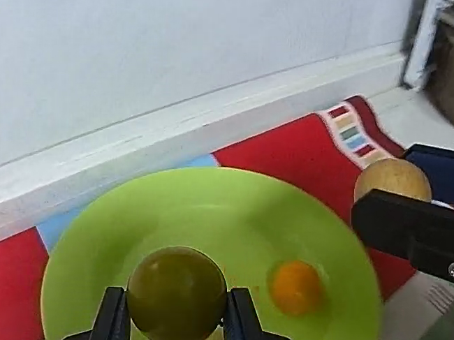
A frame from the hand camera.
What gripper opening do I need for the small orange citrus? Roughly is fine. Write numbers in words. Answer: thirty-three millimetres
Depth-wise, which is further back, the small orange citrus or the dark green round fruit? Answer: the small orange citrus
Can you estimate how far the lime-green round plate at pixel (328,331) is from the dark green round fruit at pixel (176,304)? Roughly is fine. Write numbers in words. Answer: one hundred eighty-one millimetres
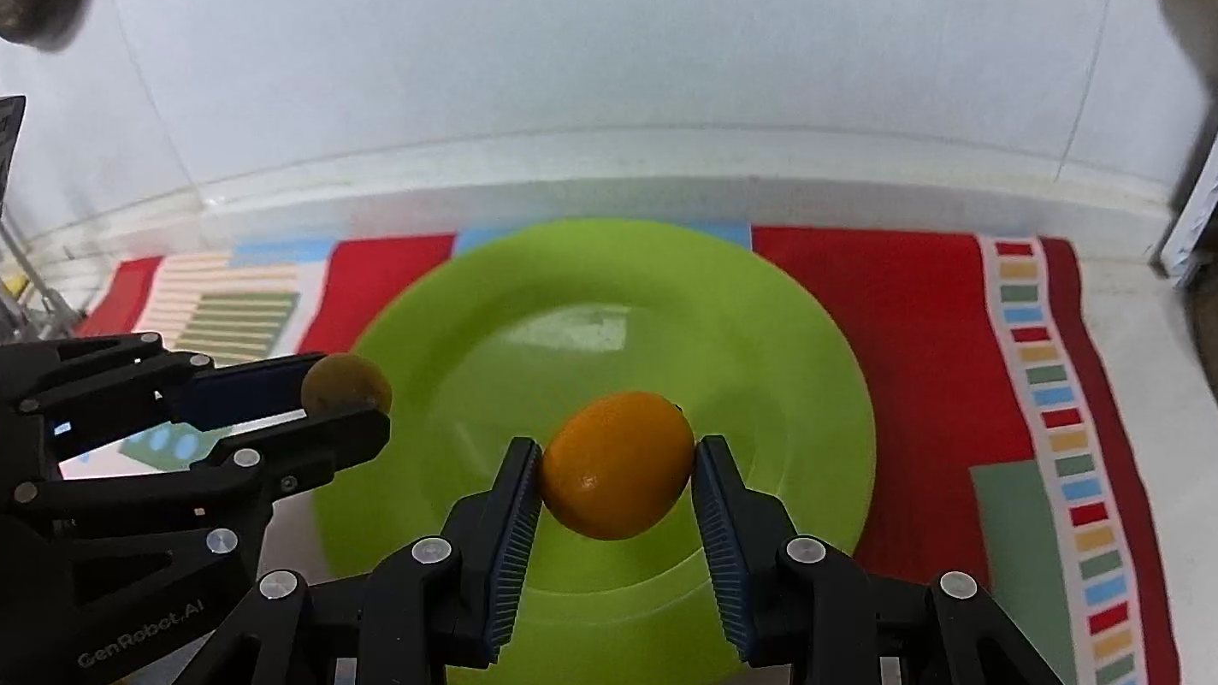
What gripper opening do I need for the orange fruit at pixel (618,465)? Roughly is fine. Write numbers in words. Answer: thirty-six millimetres
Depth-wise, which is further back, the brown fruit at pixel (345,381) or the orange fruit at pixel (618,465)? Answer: the brown fruit
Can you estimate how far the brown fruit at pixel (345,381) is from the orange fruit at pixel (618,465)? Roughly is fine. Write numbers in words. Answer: ninety-three millimetres
